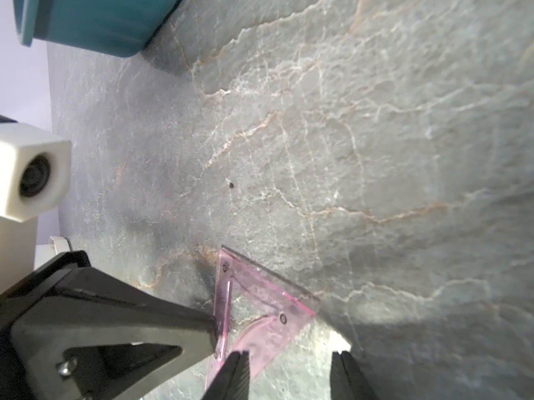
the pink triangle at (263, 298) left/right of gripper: Left
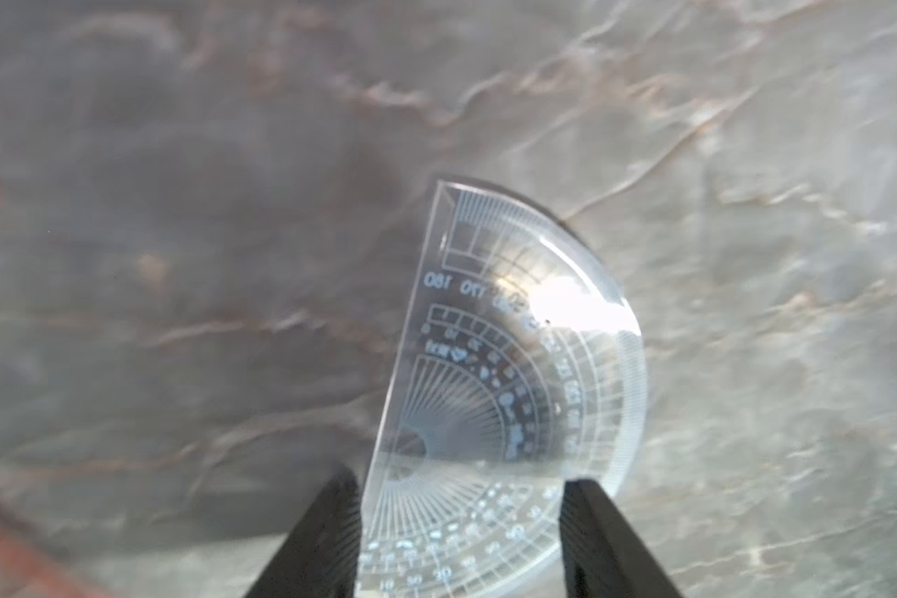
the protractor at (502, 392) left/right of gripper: Right
